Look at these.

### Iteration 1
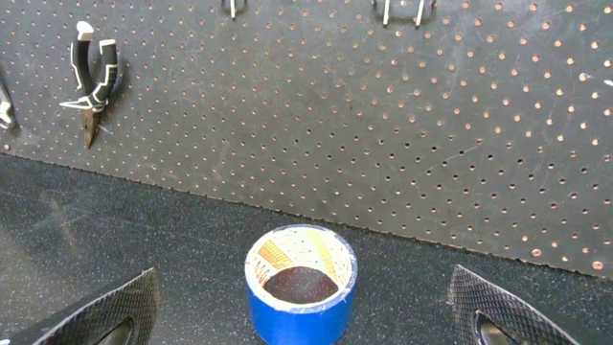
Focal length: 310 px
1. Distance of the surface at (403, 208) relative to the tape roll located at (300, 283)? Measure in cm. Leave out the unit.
14.0
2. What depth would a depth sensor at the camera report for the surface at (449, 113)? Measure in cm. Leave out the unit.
29.9
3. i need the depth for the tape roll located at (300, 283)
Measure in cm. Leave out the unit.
29.0

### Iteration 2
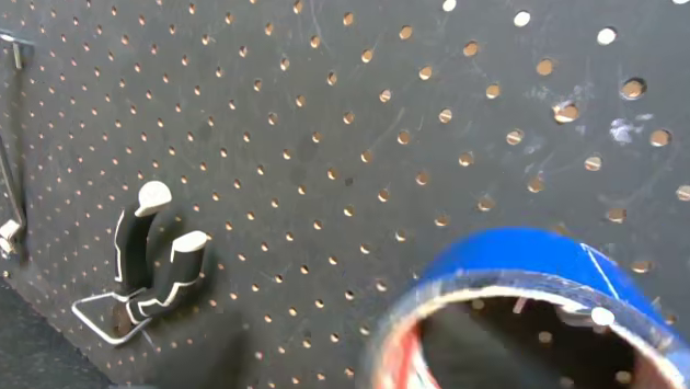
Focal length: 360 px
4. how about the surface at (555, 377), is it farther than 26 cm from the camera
no
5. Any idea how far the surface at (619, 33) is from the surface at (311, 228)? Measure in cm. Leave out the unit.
14.1
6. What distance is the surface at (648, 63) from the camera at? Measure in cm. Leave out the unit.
11.4
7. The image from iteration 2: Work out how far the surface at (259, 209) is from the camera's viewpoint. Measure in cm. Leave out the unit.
19.3
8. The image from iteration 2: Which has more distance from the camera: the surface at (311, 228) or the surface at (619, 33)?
surface at (311, 228)
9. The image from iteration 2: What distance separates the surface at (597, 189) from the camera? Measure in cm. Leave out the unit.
12.6
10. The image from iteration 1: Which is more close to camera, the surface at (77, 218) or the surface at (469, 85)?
surface at (469, 85)
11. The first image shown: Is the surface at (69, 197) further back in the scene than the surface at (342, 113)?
yes
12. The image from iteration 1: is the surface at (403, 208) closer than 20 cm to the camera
no
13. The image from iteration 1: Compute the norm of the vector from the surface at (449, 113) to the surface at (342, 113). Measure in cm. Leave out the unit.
10.4
